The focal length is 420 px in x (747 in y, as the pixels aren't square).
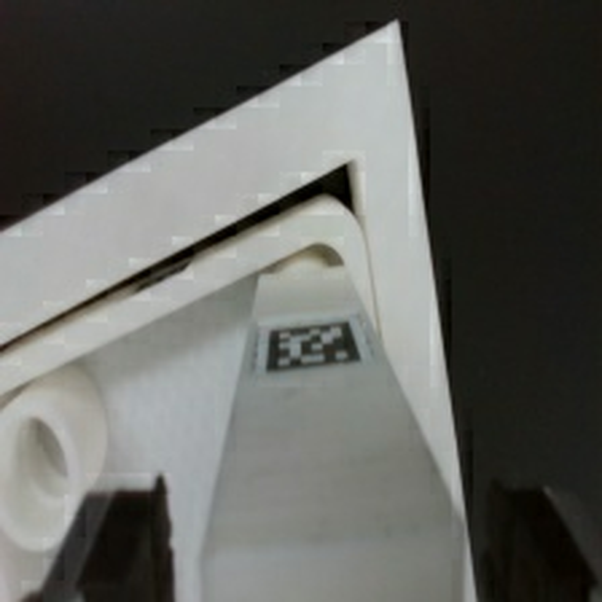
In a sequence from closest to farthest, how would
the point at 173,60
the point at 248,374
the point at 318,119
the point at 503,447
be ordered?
the point at 248,374, the point at 318,119, the point at 173,60, the point at 503,447

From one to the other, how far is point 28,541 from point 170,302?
7.2 cm

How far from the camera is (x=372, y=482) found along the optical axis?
5.9 centimetres

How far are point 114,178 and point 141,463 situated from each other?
2.80 inches

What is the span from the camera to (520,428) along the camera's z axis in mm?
185

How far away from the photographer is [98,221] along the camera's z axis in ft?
0.475

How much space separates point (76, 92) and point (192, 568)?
0.391 ft

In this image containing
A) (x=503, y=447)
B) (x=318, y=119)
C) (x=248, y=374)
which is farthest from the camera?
(x=503, y=447)

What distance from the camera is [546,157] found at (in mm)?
172

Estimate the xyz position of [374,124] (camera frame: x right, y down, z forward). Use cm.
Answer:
(2.3, -3.3, 14.3)

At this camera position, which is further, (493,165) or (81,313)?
(493,165)

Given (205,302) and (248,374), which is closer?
(248,374)

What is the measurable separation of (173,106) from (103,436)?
0.260 feet

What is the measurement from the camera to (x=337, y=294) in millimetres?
127

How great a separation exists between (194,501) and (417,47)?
0.139m

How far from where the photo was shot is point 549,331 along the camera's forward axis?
181 mm

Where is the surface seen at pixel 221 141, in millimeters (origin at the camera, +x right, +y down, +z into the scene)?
(-28, -30, 144)

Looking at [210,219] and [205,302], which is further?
[205,302]

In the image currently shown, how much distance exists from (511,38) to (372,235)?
0.076m

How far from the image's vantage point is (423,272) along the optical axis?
148mm

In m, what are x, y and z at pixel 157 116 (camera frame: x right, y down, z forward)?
(-0.058, -0.039, 0.166)

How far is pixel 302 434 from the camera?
70 mm

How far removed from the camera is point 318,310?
117mm
